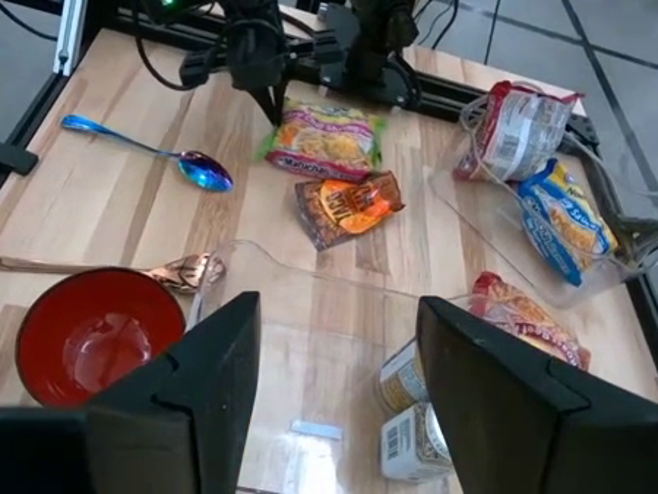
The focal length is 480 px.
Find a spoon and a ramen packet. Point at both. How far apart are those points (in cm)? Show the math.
Spoon: pixel (201, 167), depth ≈ 51.4 cm
Ramen packet: pixel (344, 208), depth ≈ 53.4 cm
Gap in the image plane ≈ 16.3 cm
Depth gap = 53.4 − 51.4 = 2.0 cm
Straight-line distance = √(gap in the image plane² + depth gap²) = √(16.3² + 2.0²) = 16.4 cm
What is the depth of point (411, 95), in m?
0.678
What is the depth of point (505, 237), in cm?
59.1
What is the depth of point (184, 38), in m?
0.638
